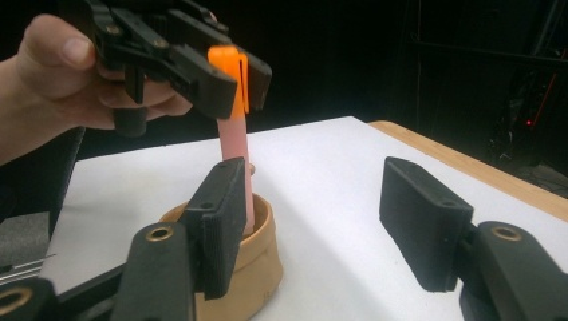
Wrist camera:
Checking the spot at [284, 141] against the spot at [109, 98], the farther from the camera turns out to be the spot at [284, 141].
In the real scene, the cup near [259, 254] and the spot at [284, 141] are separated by 326 millimetres, point to point.
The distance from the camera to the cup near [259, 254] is 190 millimetres.
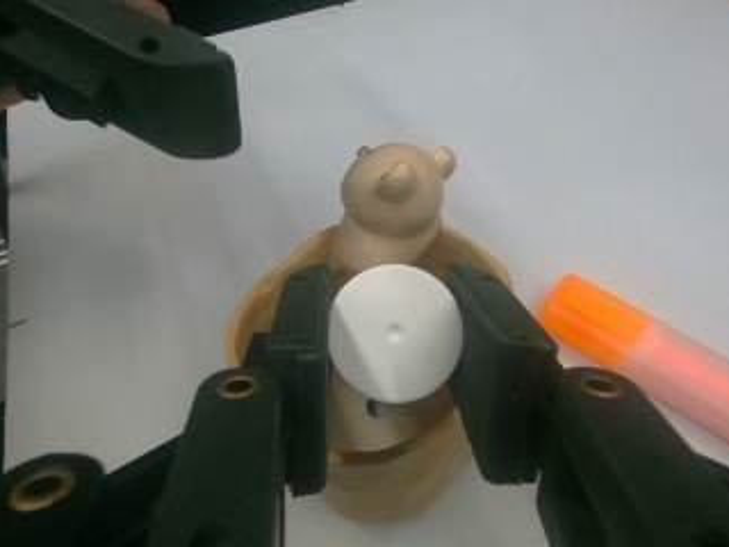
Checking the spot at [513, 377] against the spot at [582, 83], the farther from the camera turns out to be the spot at [582, 83].
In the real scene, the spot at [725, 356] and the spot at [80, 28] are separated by 239 millimetres, point to point.
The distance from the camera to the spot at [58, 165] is 279 millimetres.
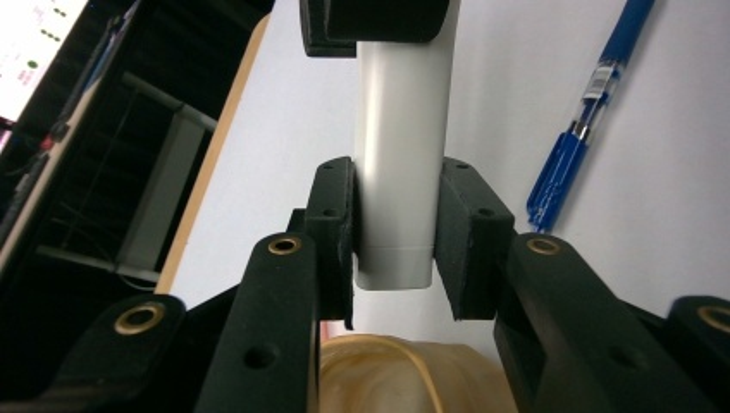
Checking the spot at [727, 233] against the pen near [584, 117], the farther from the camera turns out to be the pen near [584, 117].
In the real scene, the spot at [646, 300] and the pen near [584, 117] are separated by 83 millimetres, point to point.
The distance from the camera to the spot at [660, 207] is 146 millimetres.
